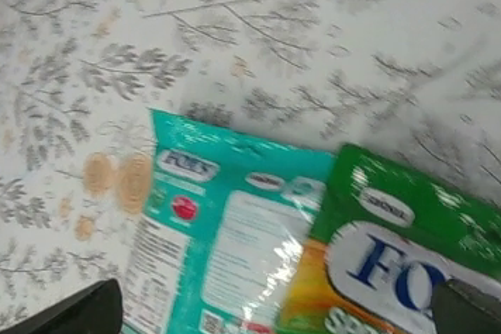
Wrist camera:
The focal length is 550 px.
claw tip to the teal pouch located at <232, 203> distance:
132 mm
